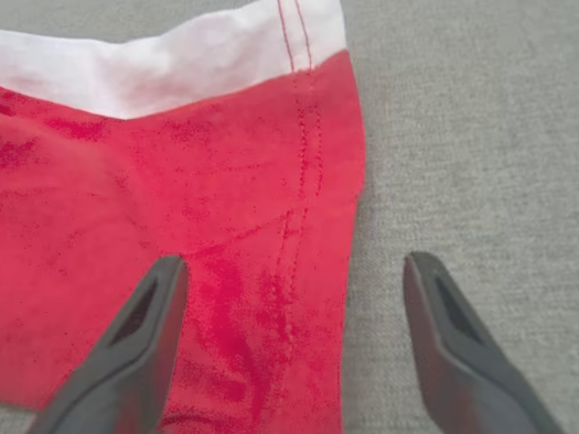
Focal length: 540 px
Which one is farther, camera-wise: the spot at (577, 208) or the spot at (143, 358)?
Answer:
The spot at (577, 208).
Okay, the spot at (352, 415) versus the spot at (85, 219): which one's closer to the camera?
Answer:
The spot at (352, 415).
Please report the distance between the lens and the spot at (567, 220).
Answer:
12.7 centimetres.
